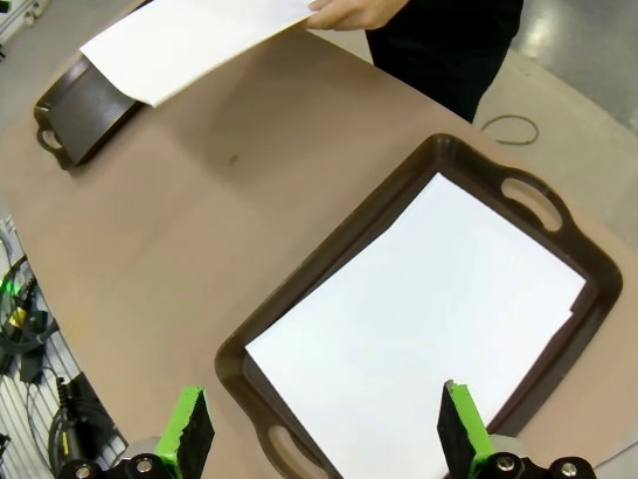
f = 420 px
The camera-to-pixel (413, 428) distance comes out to 40.3cm.
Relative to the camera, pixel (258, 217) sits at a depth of 53.5cm.
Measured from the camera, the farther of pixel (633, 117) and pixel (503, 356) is pixel (633, 117).
